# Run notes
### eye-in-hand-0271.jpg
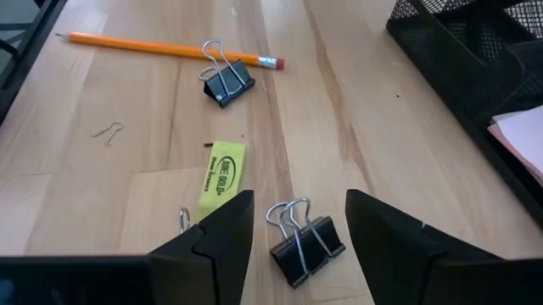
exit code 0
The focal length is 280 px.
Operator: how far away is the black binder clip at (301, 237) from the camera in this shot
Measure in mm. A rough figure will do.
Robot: Approximately 135 mm.
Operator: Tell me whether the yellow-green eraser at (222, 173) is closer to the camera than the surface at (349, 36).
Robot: Yes.
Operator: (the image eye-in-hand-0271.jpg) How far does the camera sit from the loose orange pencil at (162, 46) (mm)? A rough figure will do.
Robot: Approximately 214 mm.
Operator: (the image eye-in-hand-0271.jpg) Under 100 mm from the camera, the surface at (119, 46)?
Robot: No.
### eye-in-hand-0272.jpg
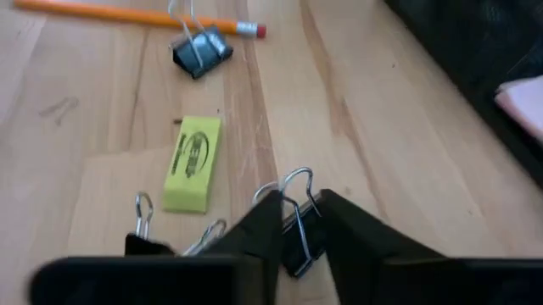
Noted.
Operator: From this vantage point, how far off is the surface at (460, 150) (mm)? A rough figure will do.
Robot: Approximately 147 mm.
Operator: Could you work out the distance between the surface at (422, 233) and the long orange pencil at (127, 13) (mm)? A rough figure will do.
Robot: Approximately 221 mm.
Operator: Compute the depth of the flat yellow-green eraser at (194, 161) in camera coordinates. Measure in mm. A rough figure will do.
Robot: Approximately 130 mm.
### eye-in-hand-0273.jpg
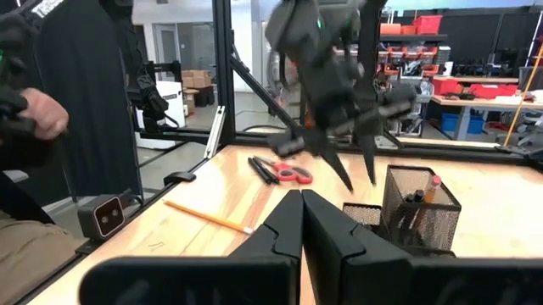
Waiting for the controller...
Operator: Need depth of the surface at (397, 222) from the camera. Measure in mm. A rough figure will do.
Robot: Approximately 283 mm.
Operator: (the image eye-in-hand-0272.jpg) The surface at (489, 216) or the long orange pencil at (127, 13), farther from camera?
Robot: The long orange pencil at (127, 13).
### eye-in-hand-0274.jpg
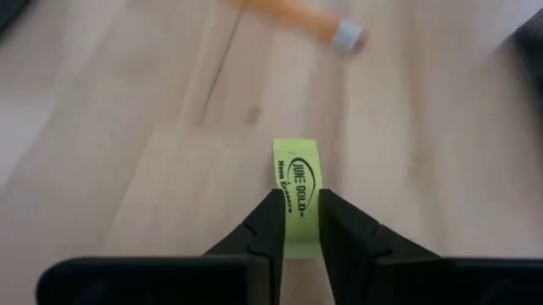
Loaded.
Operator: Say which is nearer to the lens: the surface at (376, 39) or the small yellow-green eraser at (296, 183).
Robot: The small yellow-green eraser at (296, 183).
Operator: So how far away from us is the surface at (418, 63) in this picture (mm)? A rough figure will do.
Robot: Approximately 181 mm.
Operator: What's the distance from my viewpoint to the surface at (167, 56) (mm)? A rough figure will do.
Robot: Approximately 154 mm.
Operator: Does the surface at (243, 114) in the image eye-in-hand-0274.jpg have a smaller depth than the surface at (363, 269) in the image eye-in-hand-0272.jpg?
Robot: No.
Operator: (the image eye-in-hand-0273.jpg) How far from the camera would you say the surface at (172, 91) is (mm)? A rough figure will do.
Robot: Approximately 2904 mm.
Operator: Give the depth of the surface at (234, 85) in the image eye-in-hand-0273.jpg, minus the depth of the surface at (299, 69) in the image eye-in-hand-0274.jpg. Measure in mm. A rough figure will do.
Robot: 491 mm.
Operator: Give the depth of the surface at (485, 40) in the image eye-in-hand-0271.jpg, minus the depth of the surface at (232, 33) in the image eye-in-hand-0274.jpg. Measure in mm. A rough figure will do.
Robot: 53 mm.
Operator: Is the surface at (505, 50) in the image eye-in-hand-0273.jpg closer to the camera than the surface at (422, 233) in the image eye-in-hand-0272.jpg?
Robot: No.
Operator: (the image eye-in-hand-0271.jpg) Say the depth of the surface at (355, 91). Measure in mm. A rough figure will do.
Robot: Approximately 201 mm.
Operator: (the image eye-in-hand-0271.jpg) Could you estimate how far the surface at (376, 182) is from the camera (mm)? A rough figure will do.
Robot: Approximately 162 mm.
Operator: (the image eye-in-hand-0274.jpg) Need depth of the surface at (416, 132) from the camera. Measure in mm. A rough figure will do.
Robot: Approximately 155 mm.
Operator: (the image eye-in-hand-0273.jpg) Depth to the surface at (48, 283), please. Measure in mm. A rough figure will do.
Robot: Approximately 295 mm.
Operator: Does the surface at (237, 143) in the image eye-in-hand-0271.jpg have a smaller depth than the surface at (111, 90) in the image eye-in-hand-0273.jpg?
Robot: Yes.
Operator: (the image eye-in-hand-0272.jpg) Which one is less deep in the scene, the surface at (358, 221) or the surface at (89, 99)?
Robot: The surface at (358, 221).
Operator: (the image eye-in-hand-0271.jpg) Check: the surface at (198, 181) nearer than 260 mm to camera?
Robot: Yes.
